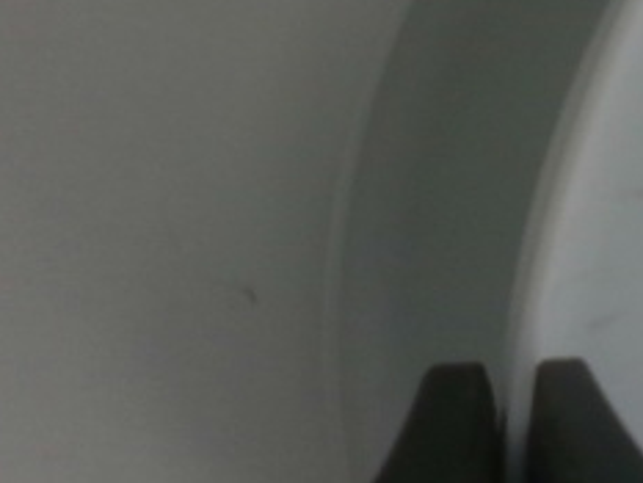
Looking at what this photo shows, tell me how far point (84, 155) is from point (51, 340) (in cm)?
2.4

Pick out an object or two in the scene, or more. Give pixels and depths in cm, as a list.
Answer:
- grey-blue bowl (451,147): 17.6 cm

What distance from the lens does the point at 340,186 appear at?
6.90 inches

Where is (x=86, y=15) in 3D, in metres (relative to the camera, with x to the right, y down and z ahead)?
(-0.030, -0.029, 0.166)

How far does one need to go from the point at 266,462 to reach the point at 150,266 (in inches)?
1.23

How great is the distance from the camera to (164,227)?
0.170 m

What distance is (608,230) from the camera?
0.126 m

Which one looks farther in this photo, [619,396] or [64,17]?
[64,17]

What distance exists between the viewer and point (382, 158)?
6.95 inches

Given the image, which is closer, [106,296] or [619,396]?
[619,396]

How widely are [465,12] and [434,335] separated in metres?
0.046

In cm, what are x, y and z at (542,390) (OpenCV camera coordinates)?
(1.9, 1.3, 10.8)

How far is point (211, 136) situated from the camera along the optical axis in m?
0.171

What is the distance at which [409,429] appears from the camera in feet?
0.340

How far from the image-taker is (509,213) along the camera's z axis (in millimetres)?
172

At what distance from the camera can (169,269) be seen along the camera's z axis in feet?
0.560

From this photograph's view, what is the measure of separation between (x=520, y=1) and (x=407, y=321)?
0.158 ft
